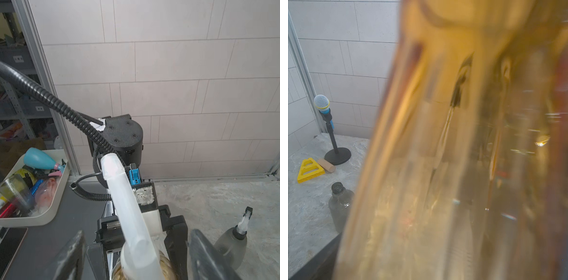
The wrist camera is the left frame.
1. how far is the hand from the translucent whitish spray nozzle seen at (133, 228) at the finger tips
around 0.5 cm
